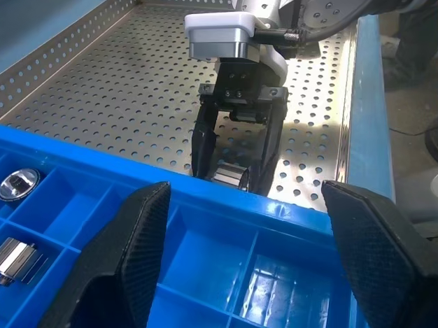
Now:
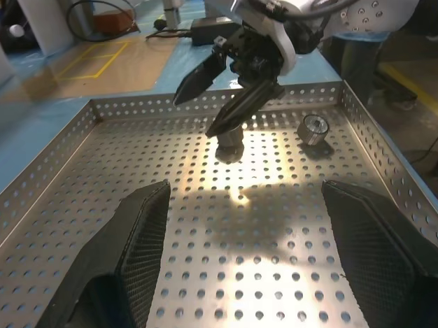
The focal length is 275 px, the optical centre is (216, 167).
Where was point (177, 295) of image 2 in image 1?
[155, 116]
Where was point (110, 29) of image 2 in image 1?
out of view
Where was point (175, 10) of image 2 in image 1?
out of view
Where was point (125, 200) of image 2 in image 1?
on the gripper
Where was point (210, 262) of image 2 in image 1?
[184, 103]
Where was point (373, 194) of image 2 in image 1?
on the gripper
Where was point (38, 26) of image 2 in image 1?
out of view
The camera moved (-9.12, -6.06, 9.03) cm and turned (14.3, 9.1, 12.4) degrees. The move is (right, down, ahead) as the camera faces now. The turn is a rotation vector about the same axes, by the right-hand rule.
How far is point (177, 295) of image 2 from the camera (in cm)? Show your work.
In image 1: (155, 116)
Lens distortion: small
Corrected for the turn = (155, 116) rotated by (-14.3, -9.1, -12.4) degrees = (105, 204)
Parallax in y = 204 - 295 = -91 px
Pixels from centre = 204 - 167 = 37 px
Depth = (focal length * move down - pixels from centre * move ahead) / parallax = (275 * (-6.06) - 37 * 9.03) / (-91) = (-1666.5 - 334.11) / (-91) = -2000.61 / (-91) = 22.0 cm
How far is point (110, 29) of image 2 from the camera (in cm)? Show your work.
In image 1: out of view, so can't triangulate
Depth ~ 91.1 cm
